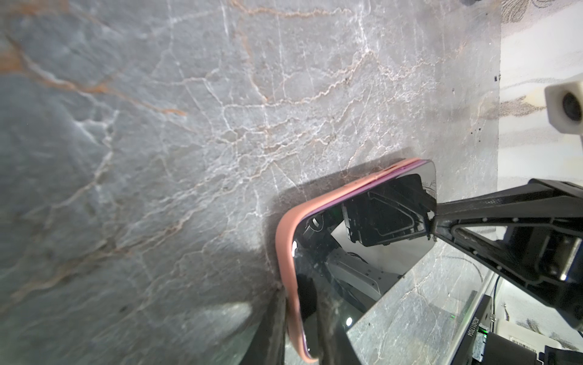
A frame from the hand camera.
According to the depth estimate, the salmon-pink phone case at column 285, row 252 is 8.8 centimetres from the camera.
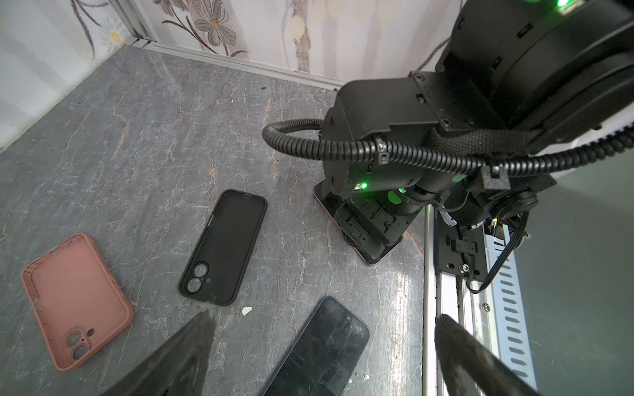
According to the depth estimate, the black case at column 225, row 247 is 31.6 centimetres from the camera.
